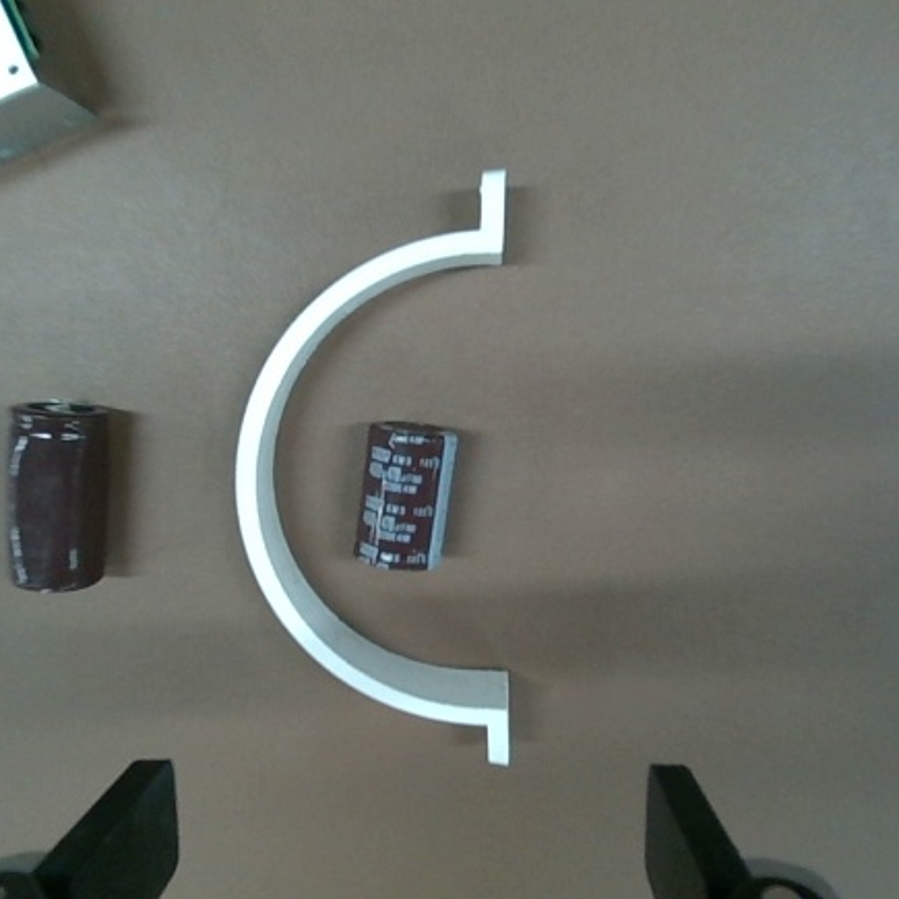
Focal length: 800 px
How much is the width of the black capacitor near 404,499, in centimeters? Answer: 2.9
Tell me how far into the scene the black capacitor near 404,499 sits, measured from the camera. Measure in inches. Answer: 10.3
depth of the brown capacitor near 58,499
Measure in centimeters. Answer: 26.5
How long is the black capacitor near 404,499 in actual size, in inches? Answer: 1.9
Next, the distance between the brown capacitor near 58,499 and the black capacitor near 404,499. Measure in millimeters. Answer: 115
